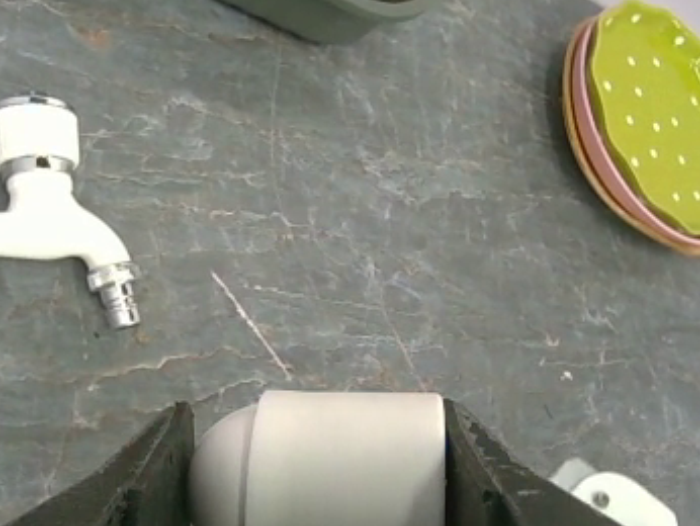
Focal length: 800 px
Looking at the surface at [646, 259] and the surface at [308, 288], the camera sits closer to the surface at [308, 288].
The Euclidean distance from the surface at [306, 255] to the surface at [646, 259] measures 30.8 cm.
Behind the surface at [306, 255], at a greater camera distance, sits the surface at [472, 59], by 14.1 cm.
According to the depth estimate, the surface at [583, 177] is 60.5 cm from the camera.
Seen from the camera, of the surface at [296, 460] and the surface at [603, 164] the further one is the surface at [603, 164].
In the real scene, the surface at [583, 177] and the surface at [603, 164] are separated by 4.3 cm, point to point.
